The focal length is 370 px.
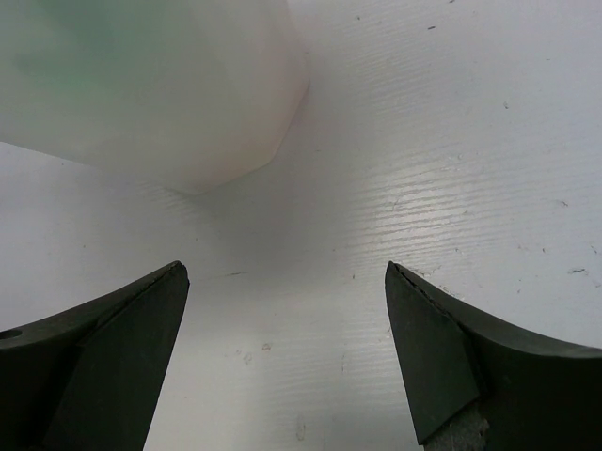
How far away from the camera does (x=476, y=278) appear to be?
0.204m

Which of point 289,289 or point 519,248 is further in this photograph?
point 289,289

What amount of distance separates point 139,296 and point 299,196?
15.3 cm

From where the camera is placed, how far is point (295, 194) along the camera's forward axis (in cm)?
24.7

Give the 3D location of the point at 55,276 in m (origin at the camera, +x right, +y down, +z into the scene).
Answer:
(-0.201, 0.037, 0.297)

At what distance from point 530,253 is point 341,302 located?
0.353 feet

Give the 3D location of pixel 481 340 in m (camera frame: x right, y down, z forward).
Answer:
(0.037, 0.022, 0.075)

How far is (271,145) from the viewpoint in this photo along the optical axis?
0.808 ft

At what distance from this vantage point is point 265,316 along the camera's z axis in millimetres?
238

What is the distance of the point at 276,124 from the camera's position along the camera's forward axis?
236 mm

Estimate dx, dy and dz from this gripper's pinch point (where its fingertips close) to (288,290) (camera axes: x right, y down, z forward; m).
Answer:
(-0.002, 0.022, 0.087)

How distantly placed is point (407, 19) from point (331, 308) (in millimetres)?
198

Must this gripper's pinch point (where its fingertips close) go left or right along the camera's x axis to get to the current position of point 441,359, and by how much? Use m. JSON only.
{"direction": "right", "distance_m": 0.042}

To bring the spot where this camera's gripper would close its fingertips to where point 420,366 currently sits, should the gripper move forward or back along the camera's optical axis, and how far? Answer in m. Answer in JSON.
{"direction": "back", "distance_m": 0.041}

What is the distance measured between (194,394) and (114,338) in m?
0.174

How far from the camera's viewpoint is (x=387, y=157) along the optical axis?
23.2 cm

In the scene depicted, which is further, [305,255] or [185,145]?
[305,255]

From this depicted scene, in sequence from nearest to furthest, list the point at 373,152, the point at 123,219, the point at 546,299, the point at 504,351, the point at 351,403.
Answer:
the point at 504,351 < the point at 546,299 < the point at 351,403 < the point at 373,152 < the point at 123,219

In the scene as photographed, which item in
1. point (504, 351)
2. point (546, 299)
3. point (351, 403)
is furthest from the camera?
point (351, 403)

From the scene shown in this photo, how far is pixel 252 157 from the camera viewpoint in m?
0.244

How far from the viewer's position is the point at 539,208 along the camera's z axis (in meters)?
0.201

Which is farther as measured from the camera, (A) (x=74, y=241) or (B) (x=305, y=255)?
(A) (x=74, y=241)

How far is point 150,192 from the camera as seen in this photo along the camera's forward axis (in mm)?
284

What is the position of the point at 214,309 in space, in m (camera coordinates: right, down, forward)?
(-0.059, 0.053, 0.250)

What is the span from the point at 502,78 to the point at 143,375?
242 millimetres

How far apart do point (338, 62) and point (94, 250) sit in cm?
23.4

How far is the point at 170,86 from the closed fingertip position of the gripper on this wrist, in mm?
92
